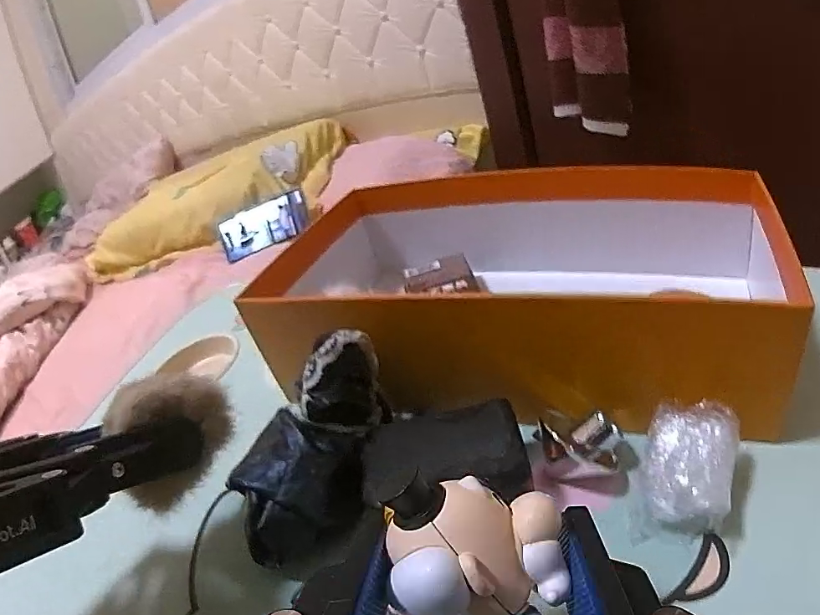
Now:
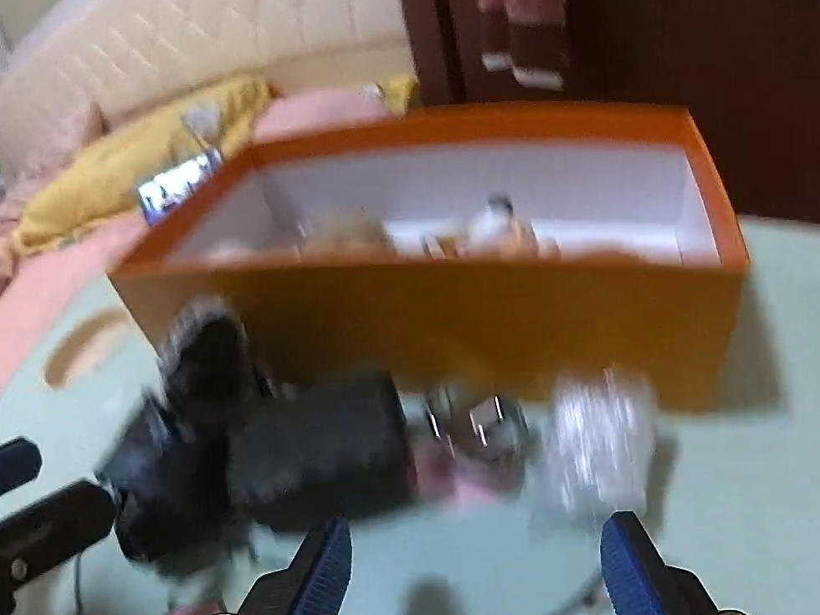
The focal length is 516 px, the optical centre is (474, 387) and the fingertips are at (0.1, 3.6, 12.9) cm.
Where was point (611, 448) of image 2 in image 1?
[703, 461]
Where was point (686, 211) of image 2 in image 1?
[755, 260]
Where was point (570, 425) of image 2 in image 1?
[667, 441]
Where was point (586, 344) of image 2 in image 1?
[669, 376]
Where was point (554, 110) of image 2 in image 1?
[633, 171]
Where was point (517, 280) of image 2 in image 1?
[603, 319]
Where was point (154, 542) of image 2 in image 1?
[285, 543]
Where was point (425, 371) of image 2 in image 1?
[530, 398]
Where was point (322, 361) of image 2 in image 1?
[440, 387]
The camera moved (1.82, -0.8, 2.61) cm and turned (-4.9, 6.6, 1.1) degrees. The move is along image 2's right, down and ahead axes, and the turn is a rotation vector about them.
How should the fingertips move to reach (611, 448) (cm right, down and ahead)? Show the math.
Match in image 1: (703, 461)
Lens distortion: too large to triangulate
Depth ≈ 13.7 cm
Right of the camera = (x - centre x) · depth / focal length = (611 - 474) · 13.7 / 516 = 3.6 cm
Down from the camera = (y - centre y) · depth / focal length = (448 - 387) · 13.7 / 516 = 1.6 cm
Offset = (right, down, depth) - fingertips = (3.6, 1.6, 13.7) - (0.1, 3.6, 12.9) = (3.5, -2.0, 0.8) cm
Would the fingertips close on that exact spot? maybe
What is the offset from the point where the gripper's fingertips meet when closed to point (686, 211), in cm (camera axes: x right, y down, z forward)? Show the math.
Match in image 1: (755, 260)
Lens distortion: too large to triangulate
Depth ≈ 21.8 cm
Right of the camera ≈ 10.0 cm
Down from the camera ≈ -8.3 cm
Offset = (right, down, depth) - fingertips = (10.0, -8.3, 21.8) - (0.1, 3.6, 12.9) = (9.9, -11.9, 8.9) cm
Would the fingertips close on that exact spot? no
